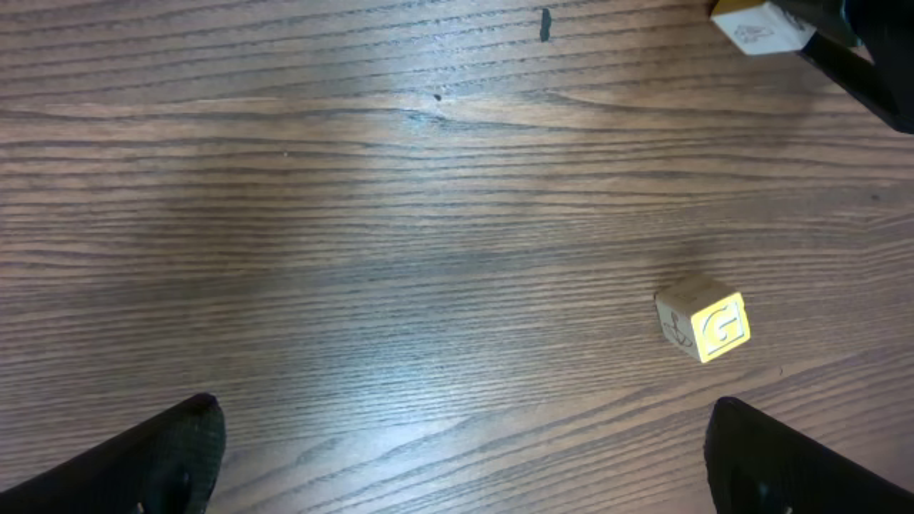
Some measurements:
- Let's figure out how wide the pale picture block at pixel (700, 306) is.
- It measures about 4.3 centimeters.
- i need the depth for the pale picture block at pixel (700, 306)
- Roughly 22.8 centimeters from the viewpoint.
